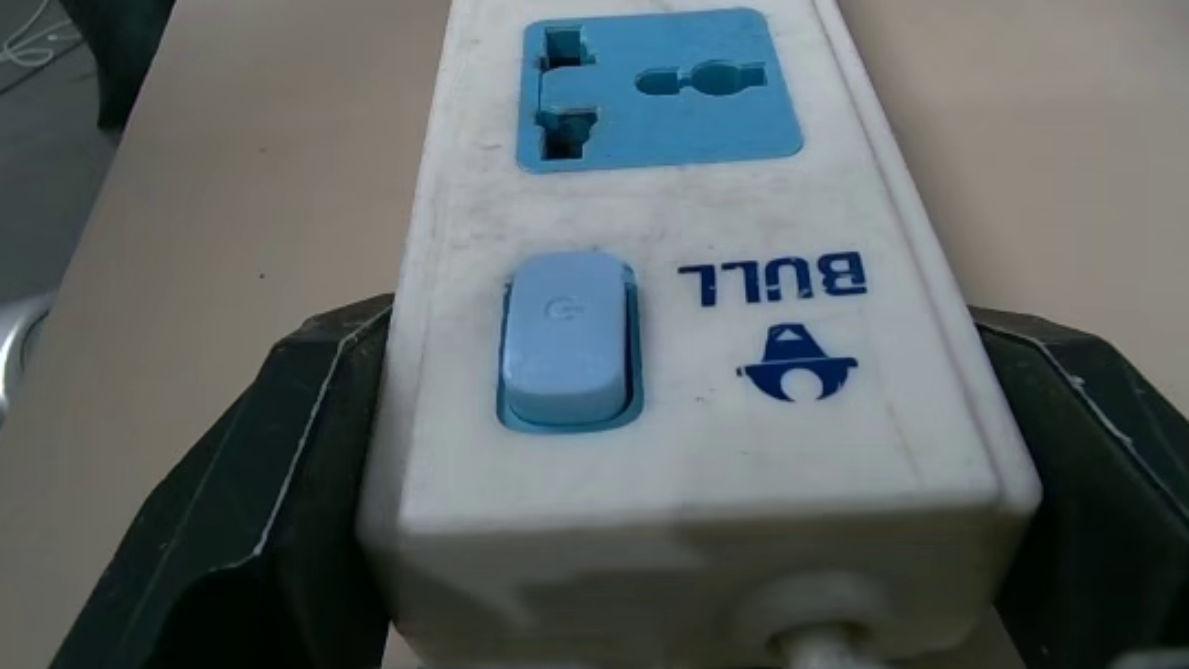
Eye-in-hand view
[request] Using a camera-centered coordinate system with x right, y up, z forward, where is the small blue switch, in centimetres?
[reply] (-0.3, -1.0, 6.9)
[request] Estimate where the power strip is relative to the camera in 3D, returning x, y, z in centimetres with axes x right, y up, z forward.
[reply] (0.7, -1.4, 6.9)
